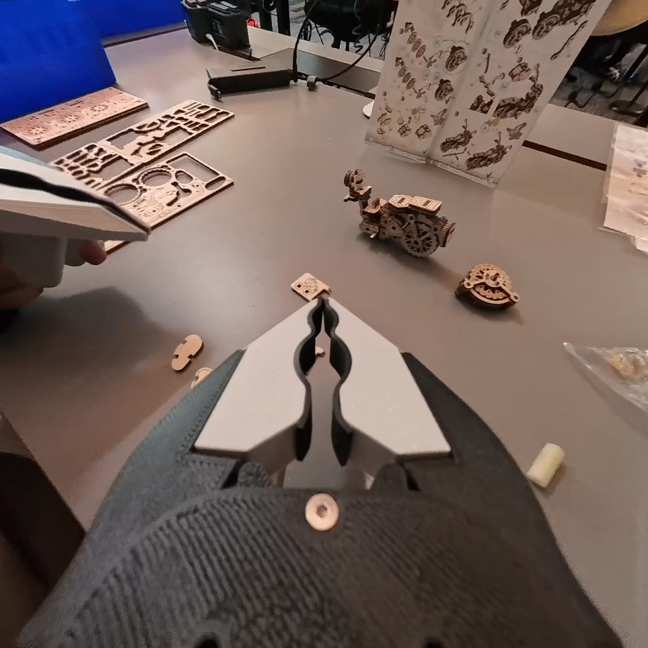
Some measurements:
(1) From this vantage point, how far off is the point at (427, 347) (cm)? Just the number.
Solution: 20.6
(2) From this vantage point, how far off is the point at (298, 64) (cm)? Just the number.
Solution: 52.7
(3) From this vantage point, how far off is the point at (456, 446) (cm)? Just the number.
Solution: 6.5
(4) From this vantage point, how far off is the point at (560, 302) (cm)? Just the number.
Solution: 23.1
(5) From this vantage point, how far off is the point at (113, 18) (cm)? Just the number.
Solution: 58.7
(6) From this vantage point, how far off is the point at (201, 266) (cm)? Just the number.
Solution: 24.6
